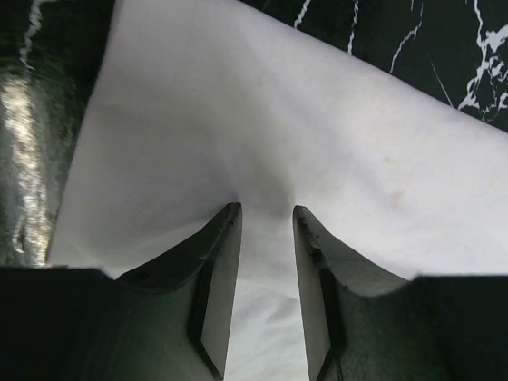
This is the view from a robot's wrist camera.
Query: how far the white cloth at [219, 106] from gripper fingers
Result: around 0.049 m
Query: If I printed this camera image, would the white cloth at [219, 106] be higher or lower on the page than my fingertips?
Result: higher
